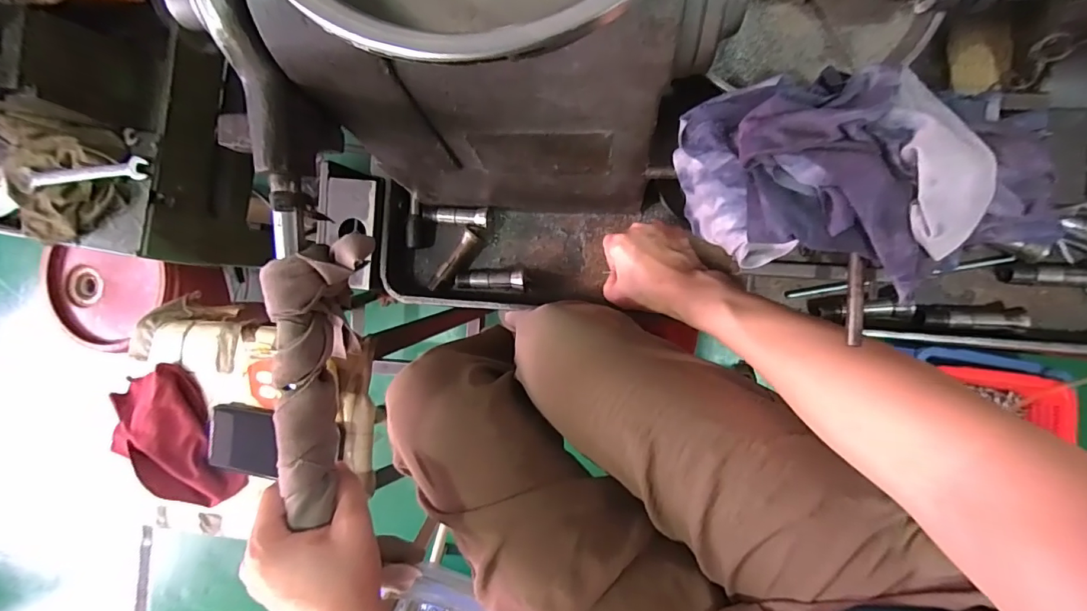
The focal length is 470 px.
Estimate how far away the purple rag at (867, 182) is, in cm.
23.1
